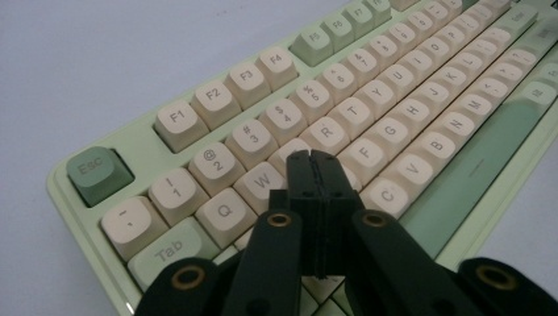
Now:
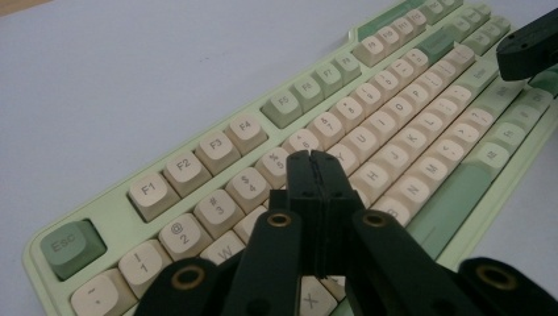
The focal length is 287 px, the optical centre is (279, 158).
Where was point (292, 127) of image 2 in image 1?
[323, 65]
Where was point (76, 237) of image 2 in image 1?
[104, 160]
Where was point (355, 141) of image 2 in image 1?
[393, 78]
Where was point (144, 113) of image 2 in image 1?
[162, 63]
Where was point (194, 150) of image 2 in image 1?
[223, 81]
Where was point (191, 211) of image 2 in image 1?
[223, 141]
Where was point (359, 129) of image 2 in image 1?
[395, 67]
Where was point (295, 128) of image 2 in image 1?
[327, 65]
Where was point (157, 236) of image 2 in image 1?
[187, 165]
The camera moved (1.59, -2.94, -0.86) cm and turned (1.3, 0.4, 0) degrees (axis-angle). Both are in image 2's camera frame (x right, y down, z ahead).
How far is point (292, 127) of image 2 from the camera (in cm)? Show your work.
Match in image 1: (323, 65)
Lens distortion: small
Without the rotation = (323, 65) rotated by (-1.3, -0.4, 0) degrees = (321, 72)
Shift in y = 72 - 127 = -55 px
Pixels from centre = 72 - 158 = -86 px
Depth = (focal length · move down - pixels from centre · move ahead) / shift = (287 · (-2.94) - (-86) · (-0.86)) / (-55) = (-843.78 - 73.96) / (-55) = -917.74 / (-55) = 16.7 cm
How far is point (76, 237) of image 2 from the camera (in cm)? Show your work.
Match in image 1: (104, 160)
Lens distortion: small
Without the rotation = (104, 160) rotated by (-1.3, -0.4, 0) degrees = (101, 167)
Shift in y = 167 - 237 = -70 px
Pixels from centre = 167 - 158 = 9 px
Depth = (focal length · move down - pixels from centre · move ahead) / shift = (287 · (-2.94) - 9 · (-0.86)) / (-70) = (-843.78 - (-7.74)) / (-70) = -836.04 / (-70) = 11.9 cm
